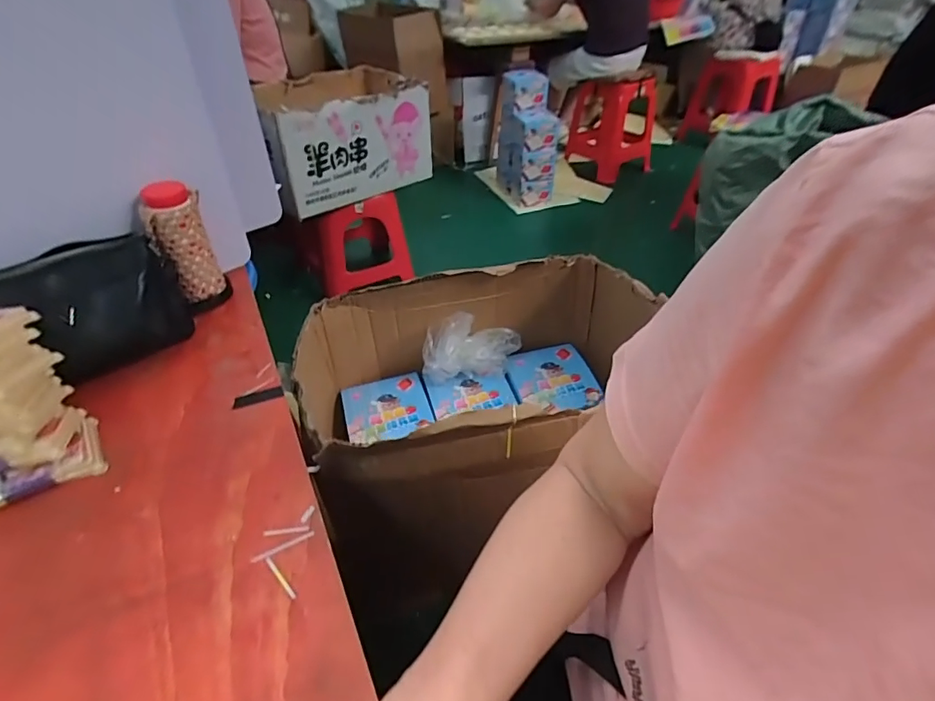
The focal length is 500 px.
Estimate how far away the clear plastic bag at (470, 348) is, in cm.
88.3
